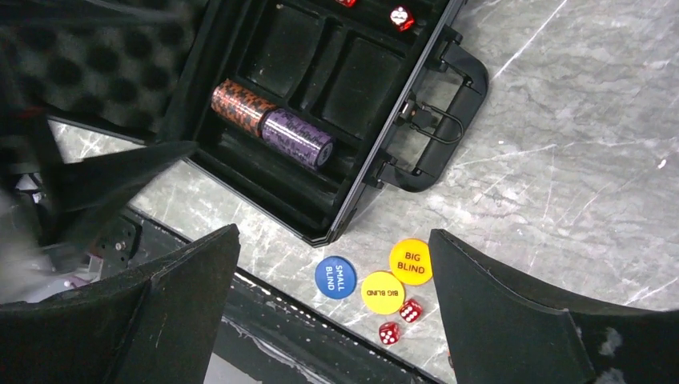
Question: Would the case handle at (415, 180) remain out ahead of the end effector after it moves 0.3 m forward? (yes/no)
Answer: No

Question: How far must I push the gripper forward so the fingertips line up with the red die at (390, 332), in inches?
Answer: I'd say 1.5 in.

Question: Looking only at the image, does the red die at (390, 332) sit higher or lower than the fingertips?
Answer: In the image, the red die at (390, 332) appears lower than the fingertips.

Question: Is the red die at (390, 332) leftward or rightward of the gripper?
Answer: Pretty sure it's right.

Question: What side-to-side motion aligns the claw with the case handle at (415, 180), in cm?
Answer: 7.4 cm to the right to line up with the case handle at (415, 180).

